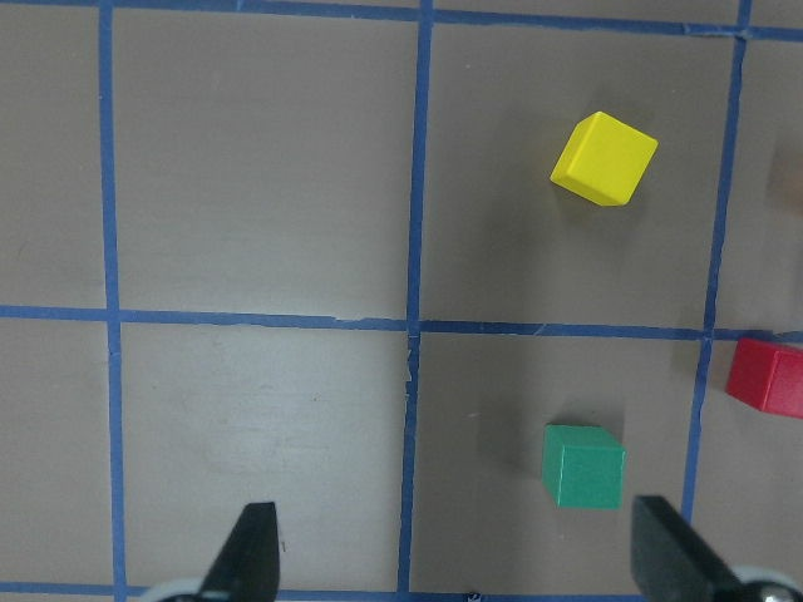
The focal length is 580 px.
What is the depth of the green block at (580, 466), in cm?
45.3
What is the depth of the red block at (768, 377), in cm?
43.5
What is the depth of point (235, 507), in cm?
48.9
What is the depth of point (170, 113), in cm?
44.5
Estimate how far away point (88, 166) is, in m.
0.449
